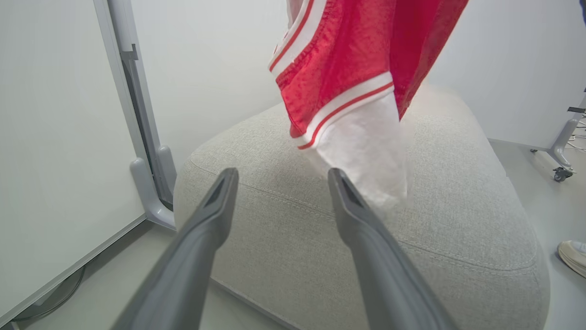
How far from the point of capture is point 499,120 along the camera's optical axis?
1050mm

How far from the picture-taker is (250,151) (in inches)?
15.37

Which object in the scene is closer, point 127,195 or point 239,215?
point 239,215

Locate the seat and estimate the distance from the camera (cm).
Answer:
(439, 223), 26.7 cm

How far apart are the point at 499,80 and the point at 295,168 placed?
3.744ft

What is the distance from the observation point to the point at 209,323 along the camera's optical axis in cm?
48.4

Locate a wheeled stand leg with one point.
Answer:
(559, 156)

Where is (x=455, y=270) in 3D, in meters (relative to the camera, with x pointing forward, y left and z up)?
(0.242, -0.168, -0.109)

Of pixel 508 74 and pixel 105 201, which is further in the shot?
pixel 508 74

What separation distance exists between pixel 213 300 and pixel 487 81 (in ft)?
4.284

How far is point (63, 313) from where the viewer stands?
474mm

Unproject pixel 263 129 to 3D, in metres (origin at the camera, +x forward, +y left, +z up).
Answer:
(0.461, 0.058, 0.070)

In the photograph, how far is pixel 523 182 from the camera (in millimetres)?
946

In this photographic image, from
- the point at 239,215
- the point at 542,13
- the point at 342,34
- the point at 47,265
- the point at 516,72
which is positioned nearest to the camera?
the point at 342,34

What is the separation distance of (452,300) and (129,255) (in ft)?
2.343

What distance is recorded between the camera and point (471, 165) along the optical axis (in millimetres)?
360

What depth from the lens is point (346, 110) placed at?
0.650 ft

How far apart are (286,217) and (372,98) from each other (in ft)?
0.611

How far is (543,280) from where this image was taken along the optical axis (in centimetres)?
23.6

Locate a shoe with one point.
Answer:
[579, 258]
